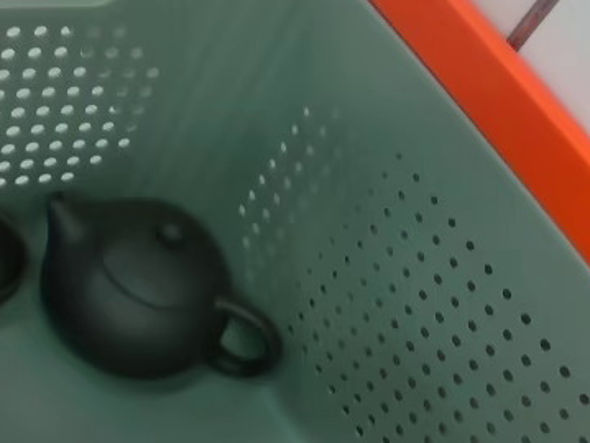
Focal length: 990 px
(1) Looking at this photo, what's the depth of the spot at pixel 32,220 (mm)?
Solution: 412mm
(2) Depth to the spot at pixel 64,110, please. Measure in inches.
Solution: 14.6in
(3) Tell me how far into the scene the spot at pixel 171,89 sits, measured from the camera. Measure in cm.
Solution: 38.6cm
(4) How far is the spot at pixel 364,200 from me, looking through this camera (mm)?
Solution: 377mm
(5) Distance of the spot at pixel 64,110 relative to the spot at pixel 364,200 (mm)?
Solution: 118mm
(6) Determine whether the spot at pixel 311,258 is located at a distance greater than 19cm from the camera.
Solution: Yes
